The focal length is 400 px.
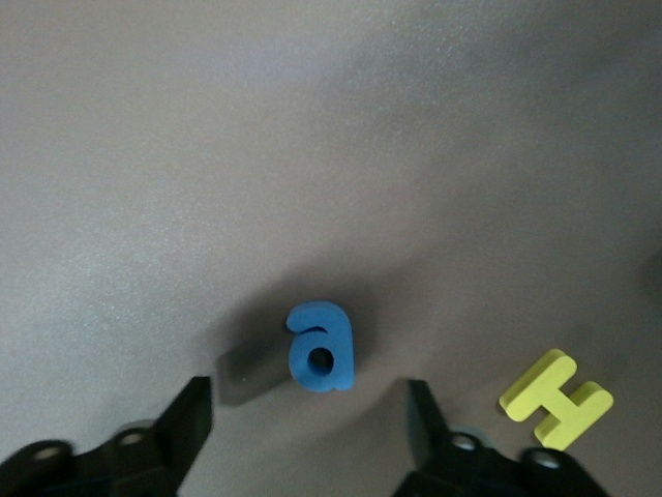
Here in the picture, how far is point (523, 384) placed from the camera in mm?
151

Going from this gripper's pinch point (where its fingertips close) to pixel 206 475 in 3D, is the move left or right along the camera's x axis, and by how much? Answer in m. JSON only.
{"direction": "left", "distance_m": 0.042}

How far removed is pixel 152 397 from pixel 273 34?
14.2cm

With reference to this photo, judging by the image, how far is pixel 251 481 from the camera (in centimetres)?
16.4

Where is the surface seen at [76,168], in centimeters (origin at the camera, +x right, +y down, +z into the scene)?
(-9.2, -3.0, 14.2)

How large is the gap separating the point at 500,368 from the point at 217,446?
11.7cm

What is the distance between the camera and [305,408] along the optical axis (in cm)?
15.8

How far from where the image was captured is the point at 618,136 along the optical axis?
13.9 centimetres

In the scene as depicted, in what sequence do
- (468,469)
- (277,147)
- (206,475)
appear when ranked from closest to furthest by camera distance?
(468,469) < (277,147) < (206,475)

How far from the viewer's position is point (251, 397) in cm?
15.7

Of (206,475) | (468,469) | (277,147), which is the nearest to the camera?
(468,469)

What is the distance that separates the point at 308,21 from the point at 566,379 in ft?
0.513

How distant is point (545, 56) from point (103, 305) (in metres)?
0.182

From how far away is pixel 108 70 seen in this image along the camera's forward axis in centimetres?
13.6

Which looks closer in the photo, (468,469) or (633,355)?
(468,469)

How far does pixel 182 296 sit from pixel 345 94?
0.094 metres

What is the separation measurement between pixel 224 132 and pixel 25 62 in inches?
2.79

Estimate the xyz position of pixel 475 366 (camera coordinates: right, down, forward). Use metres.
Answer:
(0.055, 0.044, 0.155)

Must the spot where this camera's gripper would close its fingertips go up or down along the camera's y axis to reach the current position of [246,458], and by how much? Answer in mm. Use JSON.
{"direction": "down", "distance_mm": 21}

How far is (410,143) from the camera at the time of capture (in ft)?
0.459

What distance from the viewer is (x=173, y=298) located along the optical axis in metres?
0.150

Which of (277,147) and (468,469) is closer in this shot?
(468,469)

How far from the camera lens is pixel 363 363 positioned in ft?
0.507

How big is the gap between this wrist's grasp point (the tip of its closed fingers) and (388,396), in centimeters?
3.3

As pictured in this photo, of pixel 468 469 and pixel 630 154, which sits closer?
pixel 468 469

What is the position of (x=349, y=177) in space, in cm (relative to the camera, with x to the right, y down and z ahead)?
(0.5, -2.7, 14.2)

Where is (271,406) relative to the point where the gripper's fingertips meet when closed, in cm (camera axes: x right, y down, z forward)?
(-1.4, -0.2, -0.6)
